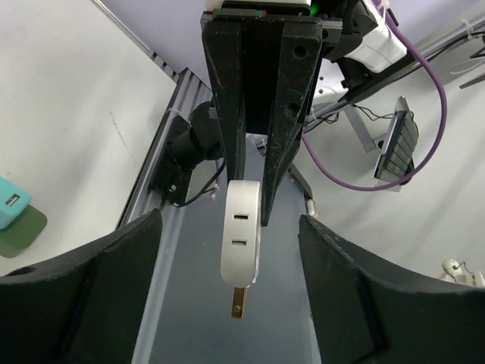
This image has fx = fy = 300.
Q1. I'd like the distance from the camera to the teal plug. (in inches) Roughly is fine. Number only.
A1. 10

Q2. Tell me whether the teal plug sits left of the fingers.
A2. Yes

